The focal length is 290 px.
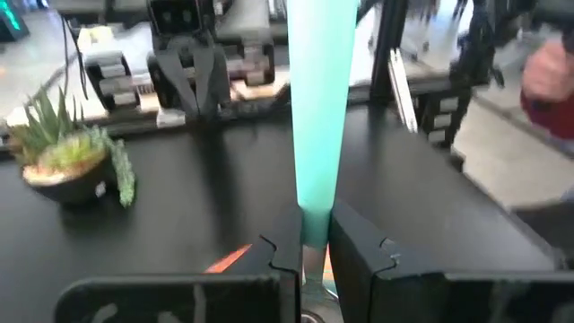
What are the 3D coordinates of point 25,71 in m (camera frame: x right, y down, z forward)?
(-2.614, -0.920, 2.848)

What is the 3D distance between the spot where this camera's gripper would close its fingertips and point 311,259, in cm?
1.7

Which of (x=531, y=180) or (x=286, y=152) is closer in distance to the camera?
(x=286, y=152)

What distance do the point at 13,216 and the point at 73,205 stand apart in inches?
3.02

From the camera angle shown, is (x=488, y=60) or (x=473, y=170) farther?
(x=473, y=170)

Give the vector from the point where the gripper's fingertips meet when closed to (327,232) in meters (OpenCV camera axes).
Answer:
(0.003, 0.004, -0.012)

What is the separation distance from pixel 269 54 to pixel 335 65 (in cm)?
26.2

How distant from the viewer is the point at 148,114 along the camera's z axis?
554 millimetres

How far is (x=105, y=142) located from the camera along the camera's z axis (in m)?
0.396

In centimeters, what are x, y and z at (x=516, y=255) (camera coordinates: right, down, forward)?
(25.6, 10.3, 32.4)

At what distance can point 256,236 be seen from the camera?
350 mm

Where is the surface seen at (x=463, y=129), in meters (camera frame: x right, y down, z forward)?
(1.252, -0.249, 2.075)

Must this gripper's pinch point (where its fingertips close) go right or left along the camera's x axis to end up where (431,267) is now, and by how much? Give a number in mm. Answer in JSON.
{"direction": "right", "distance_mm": 20}

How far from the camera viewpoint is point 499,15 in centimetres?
56.6

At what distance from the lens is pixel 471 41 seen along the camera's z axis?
24.38 inches

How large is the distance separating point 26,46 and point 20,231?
4.396 m

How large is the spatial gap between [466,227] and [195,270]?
326 mm

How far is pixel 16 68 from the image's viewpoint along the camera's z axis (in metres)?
2.891

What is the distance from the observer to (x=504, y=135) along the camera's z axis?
2008mm

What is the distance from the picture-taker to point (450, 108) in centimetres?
66.1

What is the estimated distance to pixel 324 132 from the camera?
75 mm

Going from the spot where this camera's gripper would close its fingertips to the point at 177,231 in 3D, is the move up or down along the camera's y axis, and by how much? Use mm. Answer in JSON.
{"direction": "down", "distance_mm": 64}

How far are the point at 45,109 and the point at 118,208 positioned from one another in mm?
158

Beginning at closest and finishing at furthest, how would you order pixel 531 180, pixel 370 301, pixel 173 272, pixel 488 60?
pixel 370 301
pixel 173 272
pixel 488 60
pixel 531 180

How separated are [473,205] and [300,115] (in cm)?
39.7

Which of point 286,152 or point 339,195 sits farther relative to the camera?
point 286,152

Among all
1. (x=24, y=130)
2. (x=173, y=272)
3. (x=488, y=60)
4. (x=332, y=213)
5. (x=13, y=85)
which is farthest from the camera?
(x=13, y=85)
